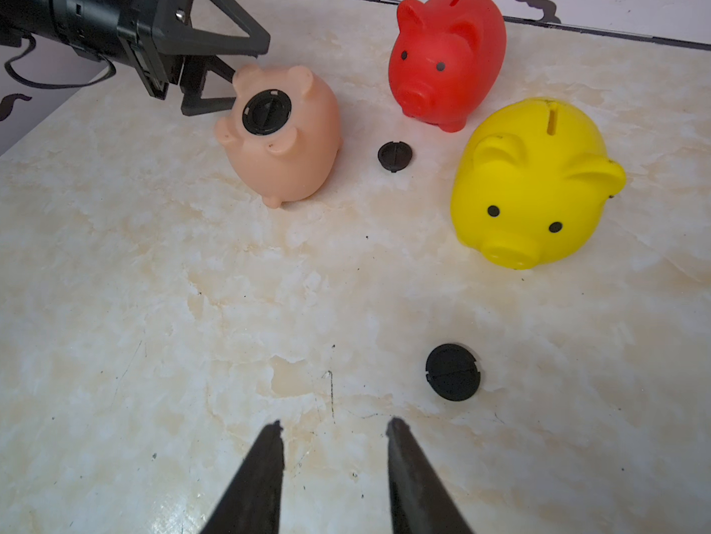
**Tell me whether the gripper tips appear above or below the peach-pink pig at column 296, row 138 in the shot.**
The gripper tips appear below the peach-pink pig at column 296, row 138 in the shot.

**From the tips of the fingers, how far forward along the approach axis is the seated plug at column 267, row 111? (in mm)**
Around 243 millimetres to go.

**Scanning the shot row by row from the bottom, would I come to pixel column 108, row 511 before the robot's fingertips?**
Yes.

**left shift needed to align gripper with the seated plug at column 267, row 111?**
Yes.

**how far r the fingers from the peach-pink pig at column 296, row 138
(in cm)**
The peach-pink pig at column 296, row 138 is 22.4 centimetres away.

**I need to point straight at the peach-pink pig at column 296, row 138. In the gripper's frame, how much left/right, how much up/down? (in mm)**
Move the gripper 31 millimetres to the left and 42 millimetres up.

